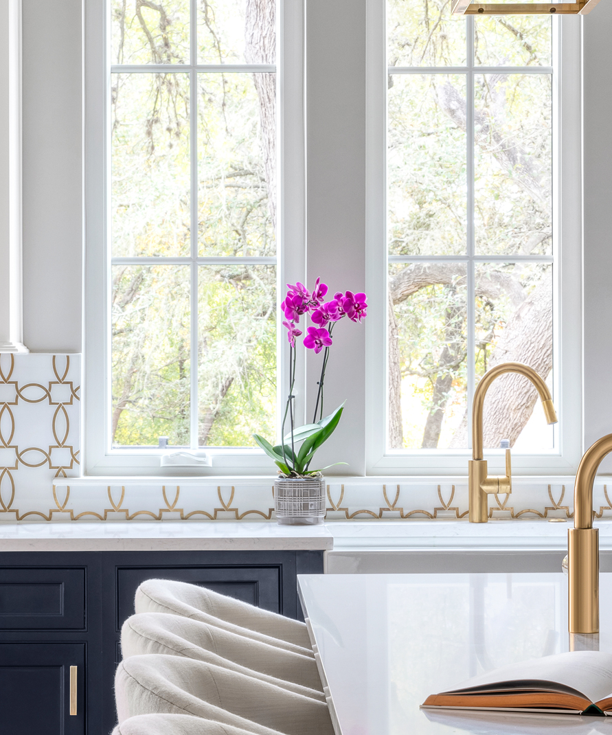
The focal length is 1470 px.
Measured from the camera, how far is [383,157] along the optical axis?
13.0 feet

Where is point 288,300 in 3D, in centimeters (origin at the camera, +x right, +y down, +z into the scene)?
(-4, -17, 371)

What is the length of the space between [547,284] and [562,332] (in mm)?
139

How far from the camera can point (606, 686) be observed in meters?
1.75

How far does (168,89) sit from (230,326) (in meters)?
0.67

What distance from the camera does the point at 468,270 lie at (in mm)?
4008

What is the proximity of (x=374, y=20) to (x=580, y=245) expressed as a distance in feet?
2.69

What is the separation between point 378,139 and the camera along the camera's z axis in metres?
3.96

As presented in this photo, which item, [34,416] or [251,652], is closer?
[251,652]

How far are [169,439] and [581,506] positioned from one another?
2.05 metres

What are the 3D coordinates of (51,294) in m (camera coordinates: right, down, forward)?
(-0.67, -0.19, 3.87)

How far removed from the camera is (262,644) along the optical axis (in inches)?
95.4

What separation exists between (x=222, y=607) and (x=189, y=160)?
169 cm

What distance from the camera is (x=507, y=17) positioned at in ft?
12.7

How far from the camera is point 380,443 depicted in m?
3.98

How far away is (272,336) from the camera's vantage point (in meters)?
3.99

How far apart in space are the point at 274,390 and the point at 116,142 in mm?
799

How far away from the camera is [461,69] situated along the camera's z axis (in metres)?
3.96

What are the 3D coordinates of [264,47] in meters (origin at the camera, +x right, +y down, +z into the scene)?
(-0.11, -0.87, 3.97)

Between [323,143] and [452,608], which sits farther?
[323,143]

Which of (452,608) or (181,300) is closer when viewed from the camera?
(452,608)
